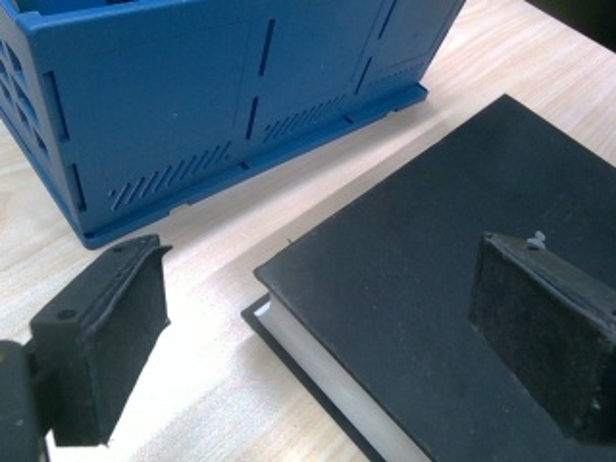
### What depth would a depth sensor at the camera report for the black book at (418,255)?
roughly 16.8 cm

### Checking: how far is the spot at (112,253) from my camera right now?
roughly 8.3 cm

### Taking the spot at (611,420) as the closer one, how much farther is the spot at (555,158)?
roughly 16.8 cm

